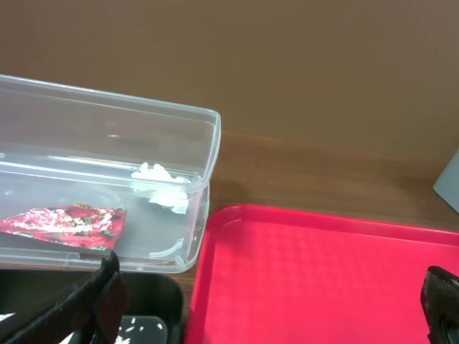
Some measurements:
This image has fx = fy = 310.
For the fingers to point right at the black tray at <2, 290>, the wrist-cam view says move down.
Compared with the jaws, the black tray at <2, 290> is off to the left.
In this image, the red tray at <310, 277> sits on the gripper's right.
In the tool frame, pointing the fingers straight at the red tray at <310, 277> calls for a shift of 38 millimetres right and 170 millimetres down.
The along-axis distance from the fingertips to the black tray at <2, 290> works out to 92 millimetres.
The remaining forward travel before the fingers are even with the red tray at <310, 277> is 173 millimetres.
